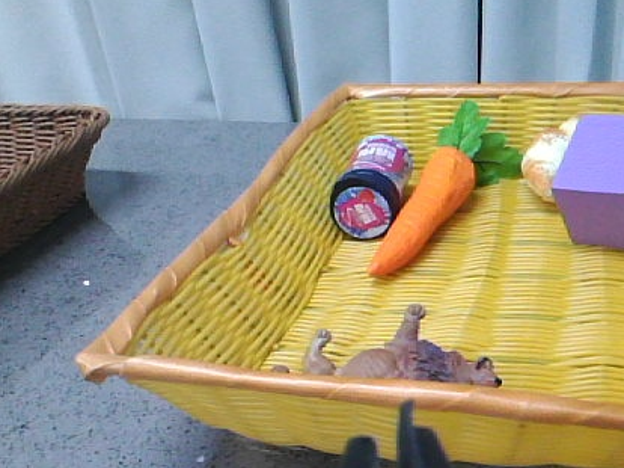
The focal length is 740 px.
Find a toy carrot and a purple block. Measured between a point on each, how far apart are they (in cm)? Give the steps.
Toy carrot: pixel (472, 157), depth ≈ 56.7 cm
Purple block: pixel (620, 177), depth ≈ 44.1 cm
Gap in the image plane ≈ 7.9 cm
Depth gap = 56.7 − 44.1 = 12.6 cm
Total distance = √(gap in the image plane² + depth gap²) = √(7.9² + 12.6²) = 14.9 cm
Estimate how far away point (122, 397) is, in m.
0.401
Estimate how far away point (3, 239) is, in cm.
53.6
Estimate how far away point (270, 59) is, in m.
0.748
